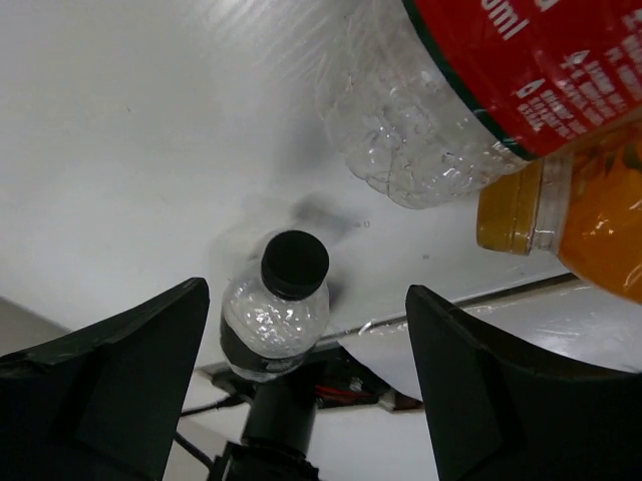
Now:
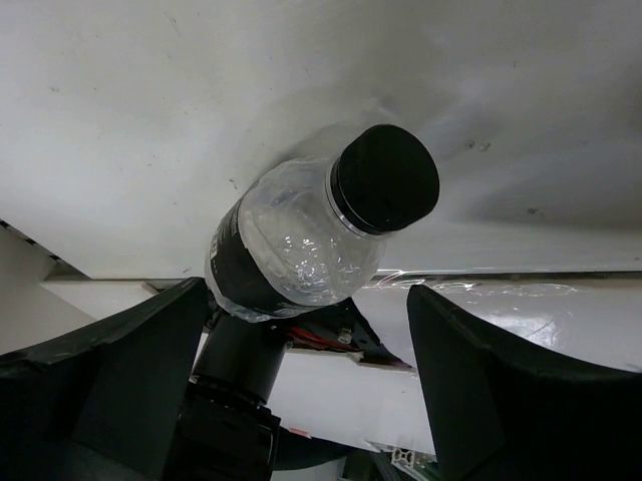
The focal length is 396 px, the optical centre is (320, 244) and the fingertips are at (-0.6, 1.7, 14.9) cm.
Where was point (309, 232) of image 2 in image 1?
[259, 308]
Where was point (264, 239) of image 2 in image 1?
[237, 319]
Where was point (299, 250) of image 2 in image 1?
[256, 321]
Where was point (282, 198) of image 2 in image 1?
[242, 290]
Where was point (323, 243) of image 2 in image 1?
[269, 313]
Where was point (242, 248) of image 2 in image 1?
[228, 327]
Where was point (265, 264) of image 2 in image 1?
[242, 335]
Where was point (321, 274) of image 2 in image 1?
[276, 334]
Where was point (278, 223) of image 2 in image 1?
[242, 307]
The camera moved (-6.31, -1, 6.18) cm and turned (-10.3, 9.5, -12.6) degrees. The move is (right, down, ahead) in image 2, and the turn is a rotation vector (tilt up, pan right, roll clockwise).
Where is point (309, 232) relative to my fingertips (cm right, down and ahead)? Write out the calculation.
Same point in image 1: (259, 308)
Lens distortion: small
With the camera's turn undone = (259, 308) rotated by (10.3, -9.5, 12.6) degrees = (185, 215)
Disparity in x = 185 - 309 = -124 px
Pixels from centre = 185 - 320 = -135 px
Depth = (focal length × move right - pixels from centre × move ahead) / disparity = (396 × (-6.31) - (-135) × 6.18) / (-124) = (-2498.76 - (-834.3)) / (-124) = -1664.46 / (-124) = 13.4 cm
Right of the camera = (x - centre x) × depth / focal length = (309 - 320) × 13.4 / 396 = -0.4 cm
Down from the camera = (y - centre y) × depth / focal length = (232 - 244) × 13.4 / 396 = -0.4 cm
From the fingertips = (right, down, depth) - fingertips = (-0.4, -0.4, 13.4) - (-0.6, 1.7, 14.9) = (0.2, -2.1, -1.5) cm
Would the fingertips close on that exact spot? no
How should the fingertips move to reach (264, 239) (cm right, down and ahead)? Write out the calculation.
Same point in image 1: (237, 319)
Lens distortion: small
With the camera's turn undone = (237, 319) rotated by (10.3, -9.5, 12.6) degrees = (160, 221)
Disparity in x = 160 - 264 = -104 px
Pixels from centre = 160 - 320 = -160 px
Depth = (focal length × move right - pixels from centre × move ahead) / disparity = (396 × (-6.31) - (-160) × 6.18) / (-104) = (-2498.76 - (-988.8)) / (-104) = -1509.96 / (-104) = 14.5 cm
Right of the camera = (x - centre x) × depth / focal length = (264 - 320) × 14.5 / 396 = -2.1 cm
Down from the camera = (y - centre y) × depth / focal length = (239 - 244) × 14.5 / 396 = -0.2 cm
From the fingertips = (right, down, depth) - fingertips = (-2.1, -0.2, 14.5) - (-0.6, 1.7, 14.9) = (-1.5, -1.9, -0.4) cm
Would the fingertips close on that exact spot? maybe
